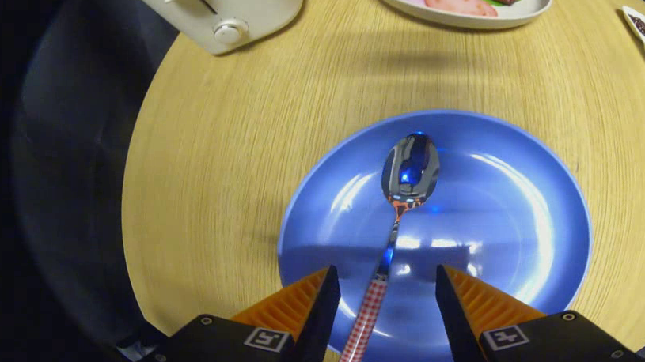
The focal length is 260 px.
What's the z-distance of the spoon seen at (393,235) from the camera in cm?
16.1 centimetres
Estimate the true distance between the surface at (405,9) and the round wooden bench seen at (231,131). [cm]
21.2 centimetres
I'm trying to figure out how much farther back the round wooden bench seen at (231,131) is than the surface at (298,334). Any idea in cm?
16.3 centimetres
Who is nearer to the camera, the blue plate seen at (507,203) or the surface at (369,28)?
the blue plate seen at (507,203)
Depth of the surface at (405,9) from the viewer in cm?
17.5 centimetres
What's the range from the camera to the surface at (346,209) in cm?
18.1 centimetres
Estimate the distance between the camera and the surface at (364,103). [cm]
19.6 centimetres
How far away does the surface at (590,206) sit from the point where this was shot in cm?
11.6 centimetres
